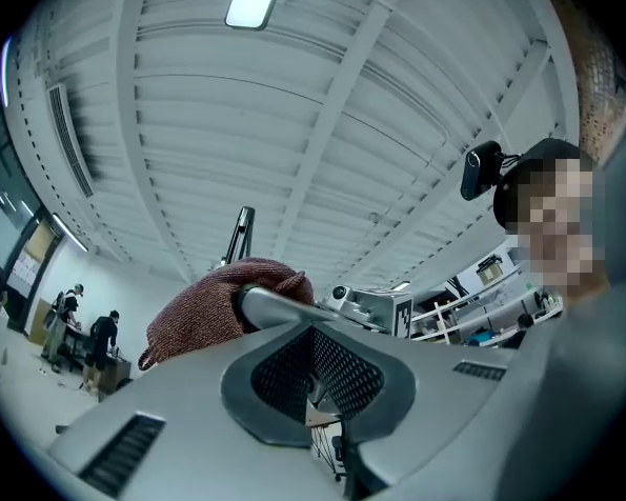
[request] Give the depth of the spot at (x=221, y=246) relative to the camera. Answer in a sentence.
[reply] The camera is separated from the spot at (x=221, y=246) by 2.24 m.
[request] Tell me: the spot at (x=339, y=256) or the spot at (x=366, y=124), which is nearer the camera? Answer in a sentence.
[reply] Between the spot at (x=339, y=256) and the spot at (x=366, y=124), the one more in the foreground is the spot at (x=366, y=124).
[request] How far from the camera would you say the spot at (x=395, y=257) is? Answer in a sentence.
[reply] The z-distance from the camera to the spot at (x=395, y=257) is 2.79 m.
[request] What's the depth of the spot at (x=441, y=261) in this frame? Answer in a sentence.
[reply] The spot at (x=441, y=261) is at a depth of 2.85 m.
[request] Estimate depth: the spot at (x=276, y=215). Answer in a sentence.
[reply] The spot at (x=276, y=215) is at a depth of 1.76 m.
